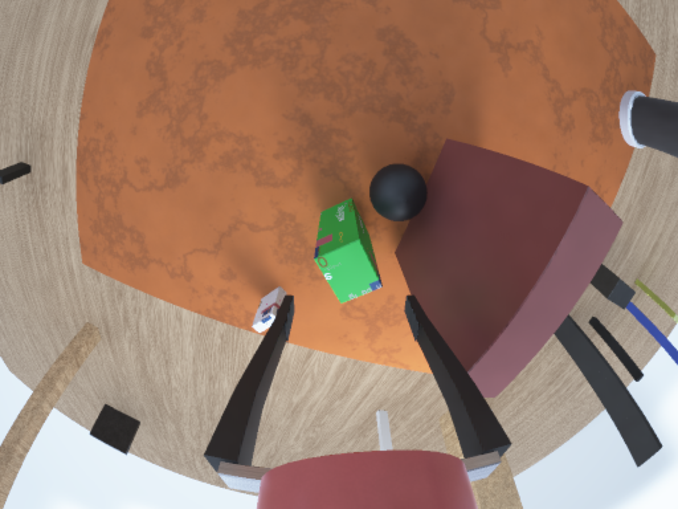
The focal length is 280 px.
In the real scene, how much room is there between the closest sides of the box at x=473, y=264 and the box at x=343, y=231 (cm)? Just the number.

3.8

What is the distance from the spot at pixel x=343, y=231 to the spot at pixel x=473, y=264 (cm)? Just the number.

10.4

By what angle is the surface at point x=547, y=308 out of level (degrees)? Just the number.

0

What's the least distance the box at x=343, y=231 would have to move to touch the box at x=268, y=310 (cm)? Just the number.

9.2

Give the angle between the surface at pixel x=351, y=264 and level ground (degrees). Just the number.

0

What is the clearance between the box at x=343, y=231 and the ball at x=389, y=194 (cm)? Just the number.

1.7

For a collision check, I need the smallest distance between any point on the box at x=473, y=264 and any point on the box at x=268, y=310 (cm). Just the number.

14.3

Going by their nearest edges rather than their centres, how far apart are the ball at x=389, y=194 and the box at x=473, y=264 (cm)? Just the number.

0.6

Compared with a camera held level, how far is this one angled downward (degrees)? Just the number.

62

